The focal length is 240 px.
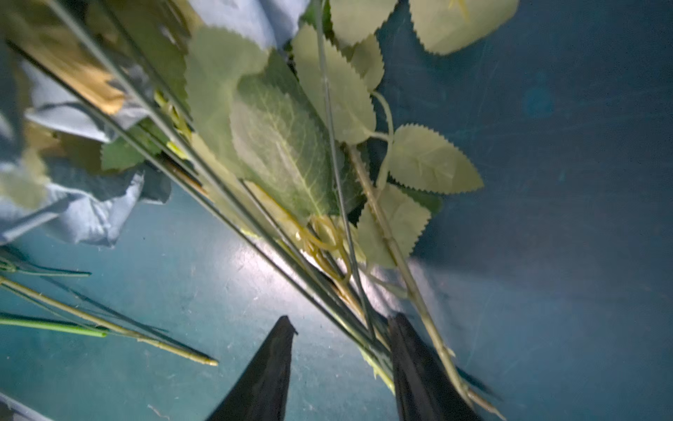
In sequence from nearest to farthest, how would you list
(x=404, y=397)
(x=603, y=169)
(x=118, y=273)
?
(x=404, y=397) → (x=603, y=169) → (x=118, y=273)

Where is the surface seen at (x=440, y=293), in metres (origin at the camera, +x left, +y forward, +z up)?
(-0.056, 0.126, -0.047)

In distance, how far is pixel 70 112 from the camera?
86mm

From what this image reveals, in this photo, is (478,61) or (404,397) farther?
(478,61)

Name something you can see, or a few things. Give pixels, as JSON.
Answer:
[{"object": "stems", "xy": [232, 204]}]

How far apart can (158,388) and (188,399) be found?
0.029 m

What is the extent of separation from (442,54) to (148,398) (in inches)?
12.32

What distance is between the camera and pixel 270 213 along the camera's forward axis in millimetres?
103

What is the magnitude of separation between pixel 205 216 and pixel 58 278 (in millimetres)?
164

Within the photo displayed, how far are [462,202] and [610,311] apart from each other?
81 millimetres

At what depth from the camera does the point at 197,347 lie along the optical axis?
0.174 metres

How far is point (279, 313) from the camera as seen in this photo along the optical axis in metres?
0.152

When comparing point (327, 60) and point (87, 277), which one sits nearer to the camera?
point (327, 60)

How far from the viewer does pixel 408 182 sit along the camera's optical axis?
109 millimetres

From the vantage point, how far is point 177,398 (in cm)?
18.9

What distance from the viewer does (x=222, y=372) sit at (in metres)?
0.173

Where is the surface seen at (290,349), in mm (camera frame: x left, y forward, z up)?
(17, 86, -51)

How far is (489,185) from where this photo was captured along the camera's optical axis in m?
0.112
